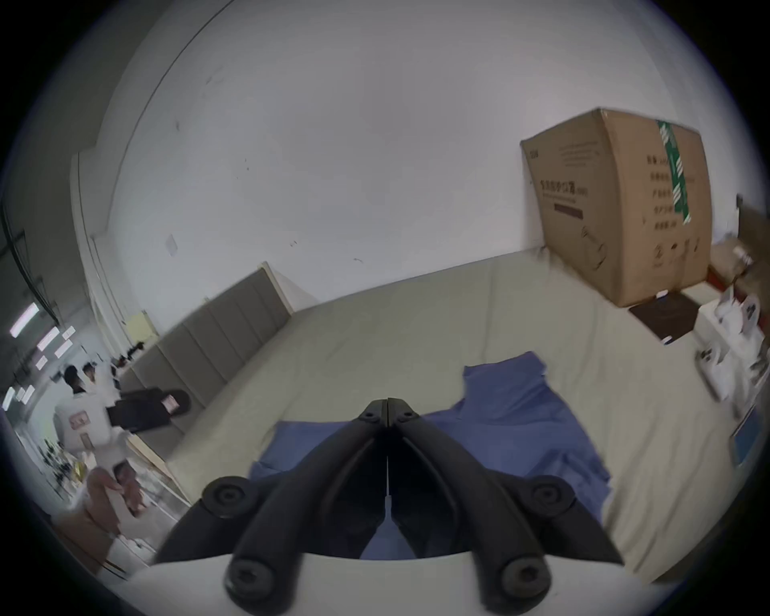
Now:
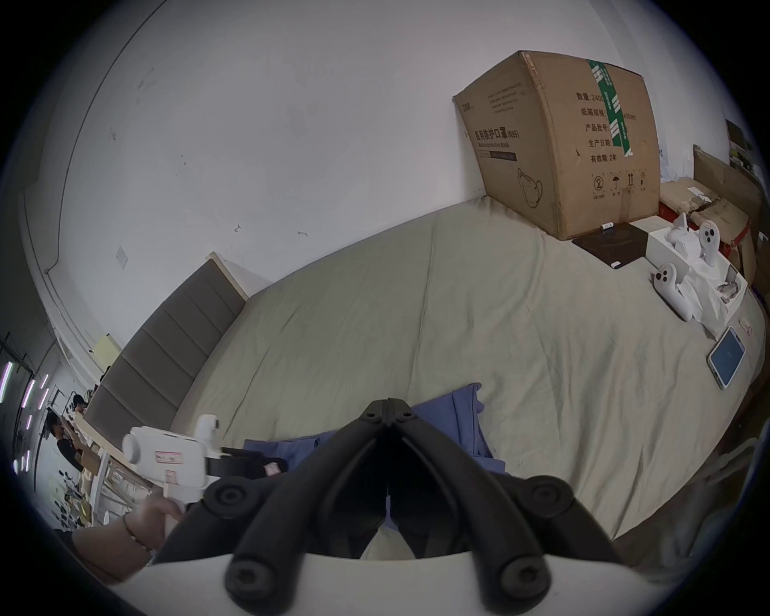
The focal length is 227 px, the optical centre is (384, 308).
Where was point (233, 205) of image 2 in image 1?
[292, 219]
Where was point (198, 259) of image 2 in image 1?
[249, 267]
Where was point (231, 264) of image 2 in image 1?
[281, 276]
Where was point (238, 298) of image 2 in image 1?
[284, 311]
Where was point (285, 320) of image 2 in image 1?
[332, 347]
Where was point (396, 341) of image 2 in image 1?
[452, 397]
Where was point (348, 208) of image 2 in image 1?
[408, 242]
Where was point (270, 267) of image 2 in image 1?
[320, 287]
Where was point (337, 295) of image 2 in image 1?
[390, 333]
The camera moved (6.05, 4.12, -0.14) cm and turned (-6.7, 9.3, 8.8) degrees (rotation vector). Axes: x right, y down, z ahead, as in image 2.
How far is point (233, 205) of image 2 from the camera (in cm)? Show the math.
Same point in image 1: (292, 219)
Lens distortion: too large to triangulate
Estimated depth ≈ 96.4 cm
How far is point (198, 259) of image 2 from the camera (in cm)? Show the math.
Same point in image 1: (249, 267)
Lens distortion: too large to triangulate
Estimated depth ≈ 114.1 cm
